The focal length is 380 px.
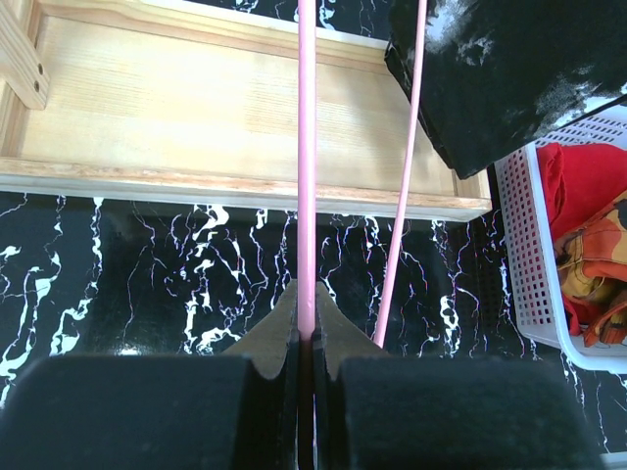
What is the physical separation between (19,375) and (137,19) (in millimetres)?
535

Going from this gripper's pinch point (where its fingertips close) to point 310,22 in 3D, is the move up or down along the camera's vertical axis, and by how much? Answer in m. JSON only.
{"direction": "up", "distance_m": 0.070}

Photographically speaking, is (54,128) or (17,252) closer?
(17,252)

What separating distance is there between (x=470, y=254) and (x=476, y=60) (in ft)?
0.893

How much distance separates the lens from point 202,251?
428 mm

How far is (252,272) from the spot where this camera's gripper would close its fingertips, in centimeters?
29.7

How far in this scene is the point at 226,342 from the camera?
0.086m

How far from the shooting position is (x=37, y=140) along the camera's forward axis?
40.5cm

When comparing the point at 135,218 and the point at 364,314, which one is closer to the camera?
the point at 135,218

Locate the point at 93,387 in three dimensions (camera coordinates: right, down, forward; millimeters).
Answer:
(-19, 13, 33)

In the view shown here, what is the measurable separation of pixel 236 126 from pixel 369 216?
0.203m

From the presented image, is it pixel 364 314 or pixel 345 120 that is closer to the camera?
pixel 364 314

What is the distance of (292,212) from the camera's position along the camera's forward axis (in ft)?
1.542

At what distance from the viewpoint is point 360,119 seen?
1.728ft

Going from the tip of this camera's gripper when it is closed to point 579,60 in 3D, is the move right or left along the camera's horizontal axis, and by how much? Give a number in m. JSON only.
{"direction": "right", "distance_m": 0.186}

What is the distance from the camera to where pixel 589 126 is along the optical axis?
0.547 m

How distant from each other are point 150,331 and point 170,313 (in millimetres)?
26

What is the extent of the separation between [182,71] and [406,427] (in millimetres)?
519

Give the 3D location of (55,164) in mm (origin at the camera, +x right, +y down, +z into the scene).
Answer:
(-248, -70, 361)

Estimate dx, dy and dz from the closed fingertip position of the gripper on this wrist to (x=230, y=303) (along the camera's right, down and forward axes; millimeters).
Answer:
(-91, 52, 273)

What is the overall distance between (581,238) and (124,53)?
0.575 m

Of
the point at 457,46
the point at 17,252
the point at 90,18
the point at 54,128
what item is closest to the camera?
the point at 457,46

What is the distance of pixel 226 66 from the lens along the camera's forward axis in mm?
491

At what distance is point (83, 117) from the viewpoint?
425mm

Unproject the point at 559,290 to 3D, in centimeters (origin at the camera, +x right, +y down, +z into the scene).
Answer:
(27.0, 5.7, 41.8)

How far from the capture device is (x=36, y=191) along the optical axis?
394 mm

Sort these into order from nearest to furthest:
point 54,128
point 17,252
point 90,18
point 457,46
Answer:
point 457,46
point 17,252
point 54,128
point 90,18
